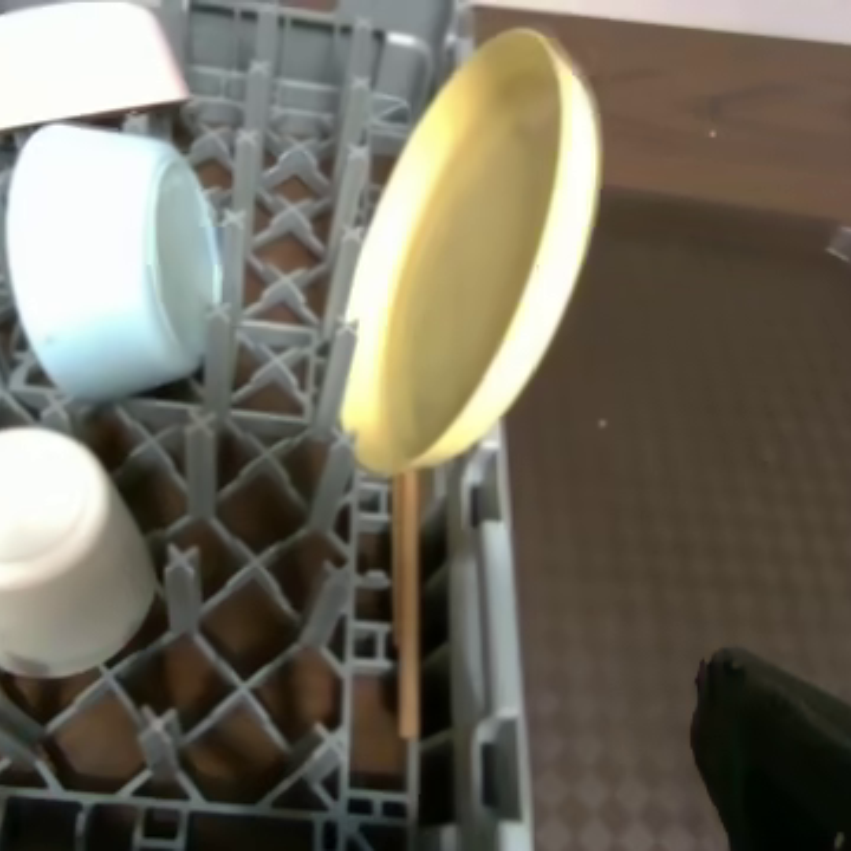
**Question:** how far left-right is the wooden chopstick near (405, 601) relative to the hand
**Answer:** Measured left/right from the fingertips, the wooden chopstick near (405, 601) sits 1.6 in right.

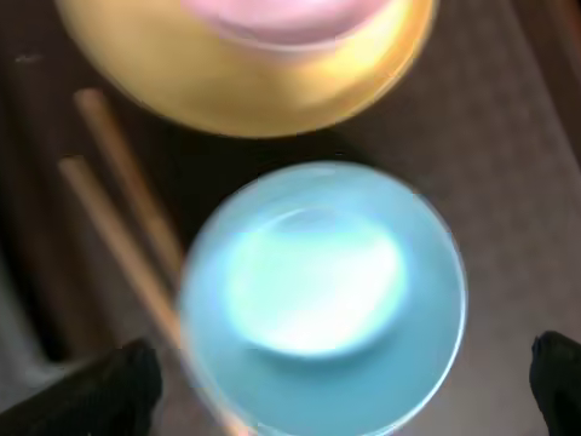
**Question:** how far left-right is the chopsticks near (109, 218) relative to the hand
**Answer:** Measured left/right from the fingertips, the chopsticks near (109, 218) sits 4.5 in left.

